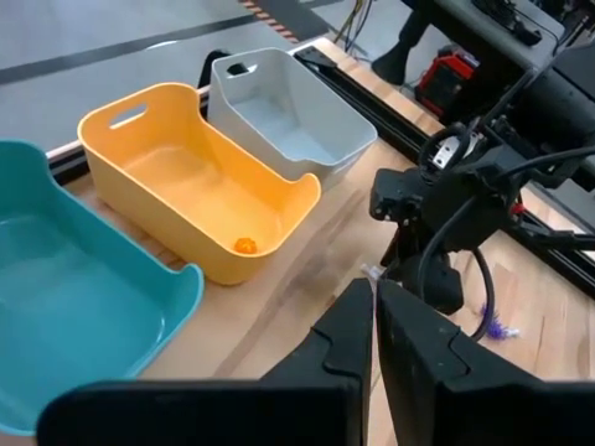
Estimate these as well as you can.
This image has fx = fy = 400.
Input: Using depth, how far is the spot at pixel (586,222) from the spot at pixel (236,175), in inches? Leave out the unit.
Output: 113.3
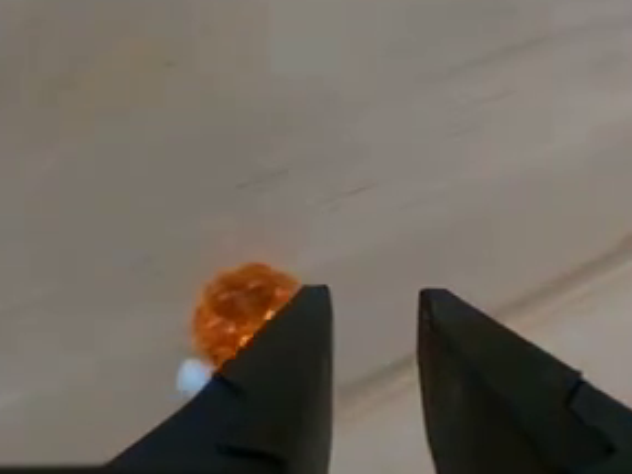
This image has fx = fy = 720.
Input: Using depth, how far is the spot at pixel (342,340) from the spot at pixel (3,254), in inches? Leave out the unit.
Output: 2.8
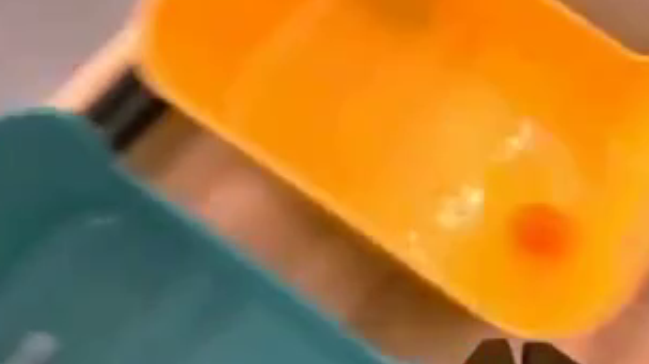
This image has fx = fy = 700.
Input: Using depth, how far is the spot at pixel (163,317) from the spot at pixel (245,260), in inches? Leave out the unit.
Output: 2.6
